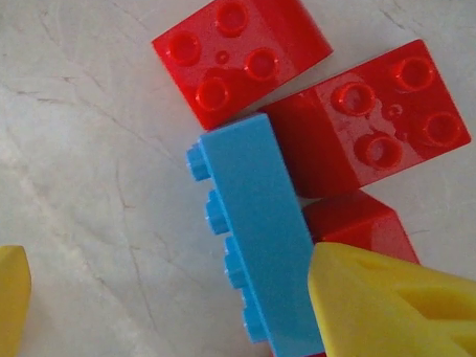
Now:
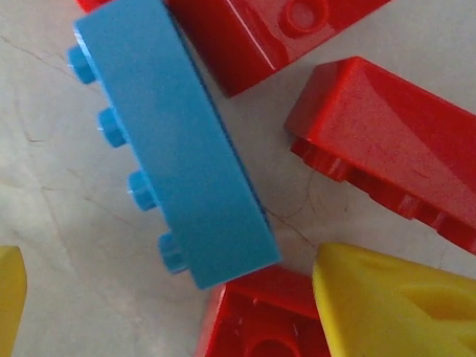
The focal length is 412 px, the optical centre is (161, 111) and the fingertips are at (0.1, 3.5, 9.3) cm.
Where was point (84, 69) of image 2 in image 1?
[199, 168]
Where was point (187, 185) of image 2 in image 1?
[276, 274]
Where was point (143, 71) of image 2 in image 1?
[252, 181]
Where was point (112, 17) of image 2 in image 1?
[232, 137]
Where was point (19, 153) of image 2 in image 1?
[114, 215]
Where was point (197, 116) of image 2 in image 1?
[290, 221]
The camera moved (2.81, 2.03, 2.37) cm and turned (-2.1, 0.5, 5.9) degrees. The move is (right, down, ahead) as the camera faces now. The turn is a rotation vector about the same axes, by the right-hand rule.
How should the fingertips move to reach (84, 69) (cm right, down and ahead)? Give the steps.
Same point in image 1: (199, 168)
Lens distortion: small
With the camera's turn undone = (199, 168) rotated by (2.1, -0.5, -5.9) degrees = (200, 149)
Parallax in x = 200 − 84 = 116 px
Pixels from centre = 200 − 161 = 39 px
Depth = (focal length × move right − pixels from centre × move ahead) ÷ parallax = (412 × 2.81 − 39 × 2.37) ÷ 116 = (1157.72 − 92.43) ÷ 116 = 1065.29 ÷ 116 = 9.2 cm
Right of the camera = (x − centre x) × depth ÷ focal length = (84 − 161) × 9.2 ÷ 412 = -1.7 cm
Down from the camera = (y − centre y) × depth ÷ focal length = (69 − 111) × 9.2 ÷ 412 = -0.9 cm
Offset = (right, down, depth) − fingertips = (-1.7, -0.9, 9.2) − (0.1, 3.5, 9.3) = (-1.8, -4.4, -0.1) cm
Between the fingers? no
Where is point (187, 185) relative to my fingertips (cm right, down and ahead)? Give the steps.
Same point in image 1: (276, 274)
Lens distortion: small
With the camera's turn undone = (276, 274) rotated by (2.1, -0.5, -5.9) degrees = (286, 244)
Parallax in x = 286 − 187 = 99 px
Pixels from centre = 286 − 161 = 125 px
Depth = (focal length × move right − pixels from centre × move ahead) ÷ parallax = (412 × 2.81 − 125 × 2.37) ÷ 99 = (1157.72 − 296.25) ÷ 99 = 861.47 ÷ 99 = 8.7 cm
Right of the camera = (x − centre x) × depth ÷ focal length = (187 − 161) × 8.7 ÷ 412 = 0.5 cm
Down from the camera = (y − centre y) × depth ÷ focal length = (185 − 111) × 8.7 ÷ 412 = 1.6 cm
Offset = (right, down, depth) − fingertips = (0.5, 1.6, 8.7) − (0.1, 3.5, 9.3) = (0.4, -1.9, -0.6) cm
Between the fingers? no
